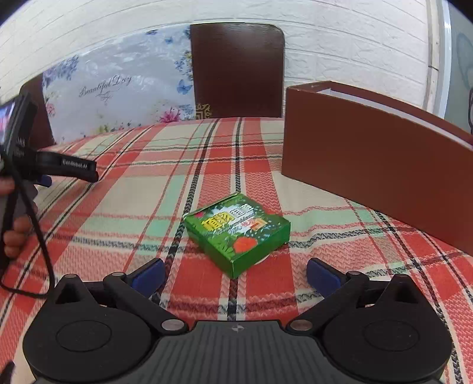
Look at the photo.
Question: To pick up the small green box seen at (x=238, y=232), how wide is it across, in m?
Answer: 0.056

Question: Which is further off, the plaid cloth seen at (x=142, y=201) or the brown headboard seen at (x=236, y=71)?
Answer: brown headboard

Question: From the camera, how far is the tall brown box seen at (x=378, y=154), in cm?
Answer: 16.6

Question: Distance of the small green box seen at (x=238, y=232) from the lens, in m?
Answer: 0.154

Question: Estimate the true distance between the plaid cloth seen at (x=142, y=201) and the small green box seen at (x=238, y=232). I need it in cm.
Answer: 12.3

